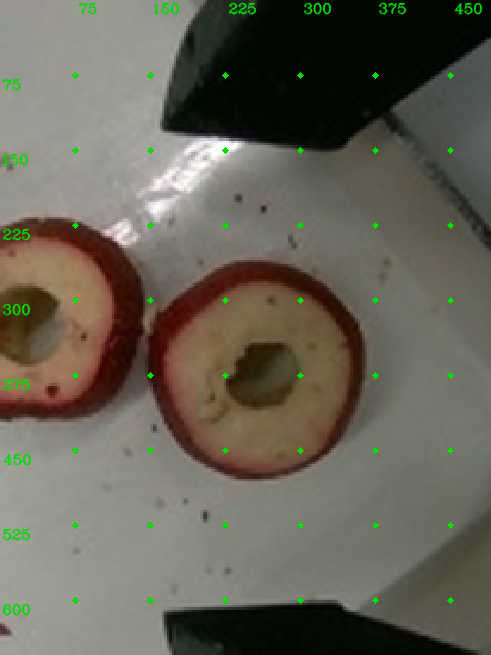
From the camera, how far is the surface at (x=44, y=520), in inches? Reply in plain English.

Looks like 5.4 inches.

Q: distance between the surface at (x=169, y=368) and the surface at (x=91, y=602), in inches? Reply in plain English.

Roughly 1.9 inches in a straight line.

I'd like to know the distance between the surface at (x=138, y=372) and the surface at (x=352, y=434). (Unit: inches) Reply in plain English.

The distance is about 1.4 inches.

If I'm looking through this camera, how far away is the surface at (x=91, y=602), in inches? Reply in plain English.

I'd estimate 5.4 inches.

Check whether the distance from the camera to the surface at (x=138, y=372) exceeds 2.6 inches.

Yes.

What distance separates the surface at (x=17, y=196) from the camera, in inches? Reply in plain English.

Maybe 5.4 inches.

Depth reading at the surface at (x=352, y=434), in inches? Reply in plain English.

Roughly 5.3 inches.

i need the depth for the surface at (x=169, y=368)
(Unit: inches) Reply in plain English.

Approximately 4.6 inches.

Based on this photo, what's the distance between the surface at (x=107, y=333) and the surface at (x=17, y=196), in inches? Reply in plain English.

Around 1.3 inches, point to point.

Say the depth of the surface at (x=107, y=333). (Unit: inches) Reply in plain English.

About 4.6 inches from the camera.

